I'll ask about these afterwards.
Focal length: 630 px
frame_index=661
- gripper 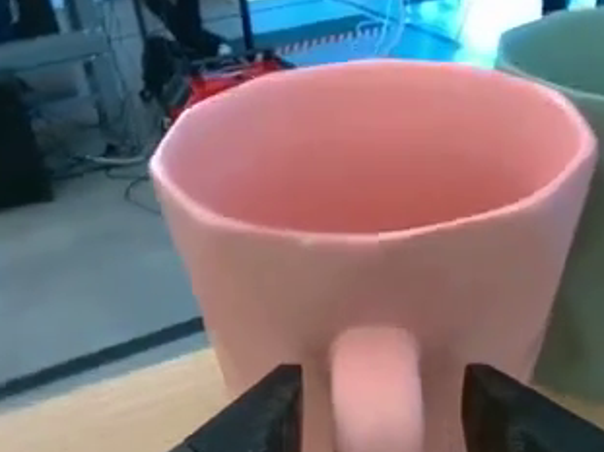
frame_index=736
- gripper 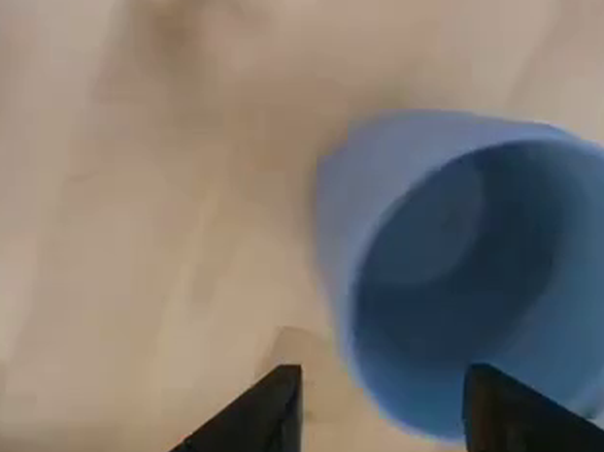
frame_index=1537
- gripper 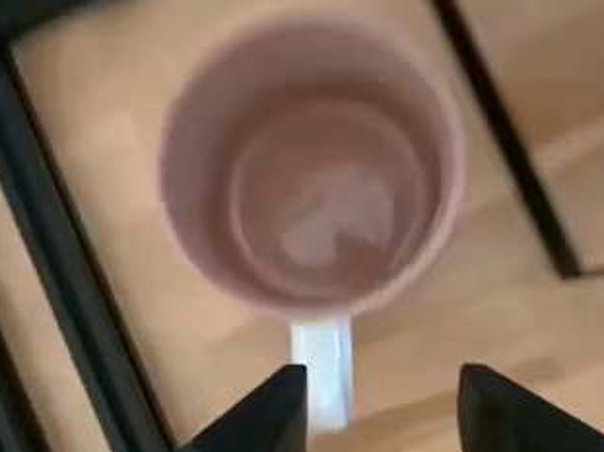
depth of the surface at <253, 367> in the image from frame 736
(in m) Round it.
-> 0.3 metres
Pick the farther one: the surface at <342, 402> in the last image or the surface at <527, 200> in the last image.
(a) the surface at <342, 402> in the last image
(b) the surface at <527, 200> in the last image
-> b
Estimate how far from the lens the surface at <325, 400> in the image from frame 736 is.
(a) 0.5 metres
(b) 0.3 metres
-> b
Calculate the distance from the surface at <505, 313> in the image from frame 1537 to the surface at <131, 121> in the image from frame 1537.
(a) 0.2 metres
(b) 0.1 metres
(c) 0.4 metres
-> a
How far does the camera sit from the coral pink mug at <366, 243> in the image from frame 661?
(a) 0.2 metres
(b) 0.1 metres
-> b
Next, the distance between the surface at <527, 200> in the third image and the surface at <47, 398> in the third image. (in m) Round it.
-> 0.2 metres
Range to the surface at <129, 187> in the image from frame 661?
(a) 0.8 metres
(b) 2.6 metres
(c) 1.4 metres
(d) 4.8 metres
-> b
